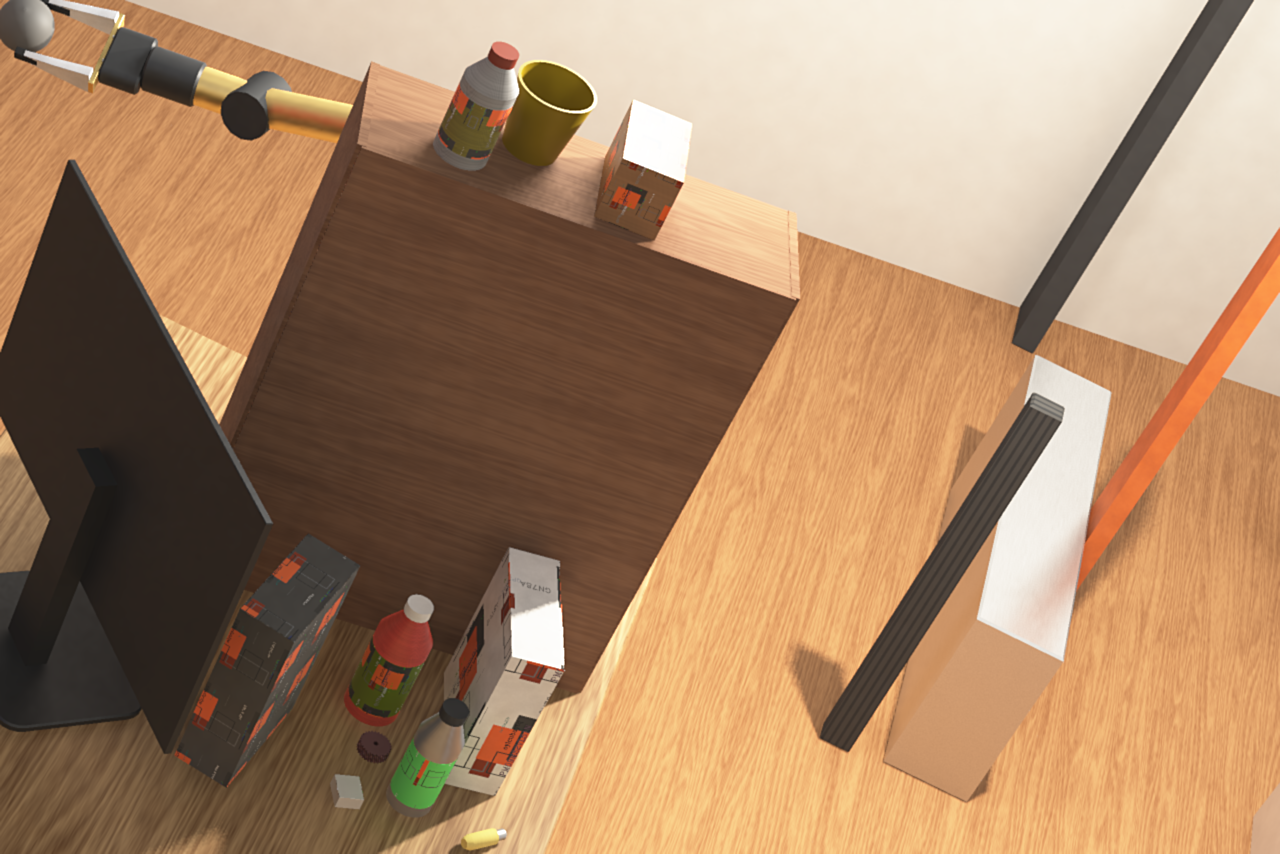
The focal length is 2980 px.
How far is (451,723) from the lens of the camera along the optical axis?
3.18 metres

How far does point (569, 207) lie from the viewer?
3.11 metres

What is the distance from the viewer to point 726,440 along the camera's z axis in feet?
17.91

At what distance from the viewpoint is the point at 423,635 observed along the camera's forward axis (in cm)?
327.0

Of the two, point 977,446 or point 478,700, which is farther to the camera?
point 977,446

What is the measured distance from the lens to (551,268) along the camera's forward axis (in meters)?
3.13

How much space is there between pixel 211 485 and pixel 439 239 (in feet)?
1.30

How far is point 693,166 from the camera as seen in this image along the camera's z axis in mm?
5997

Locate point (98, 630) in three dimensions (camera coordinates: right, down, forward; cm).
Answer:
(-59.2, 22.2, 325.9)

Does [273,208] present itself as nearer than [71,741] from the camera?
No

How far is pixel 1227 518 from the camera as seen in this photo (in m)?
5.93

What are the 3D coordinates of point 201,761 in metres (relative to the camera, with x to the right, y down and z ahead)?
(-0.466, 0.356, 3.169)

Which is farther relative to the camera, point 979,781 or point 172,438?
point 979,781

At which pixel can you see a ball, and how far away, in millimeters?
[26,24], 3435 millimeters

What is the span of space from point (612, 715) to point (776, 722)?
1.011 ft

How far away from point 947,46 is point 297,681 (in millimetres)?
2958

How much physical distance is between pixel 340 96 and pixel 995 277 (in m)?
1.41

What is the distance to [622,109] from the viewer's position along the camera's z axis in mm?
5911
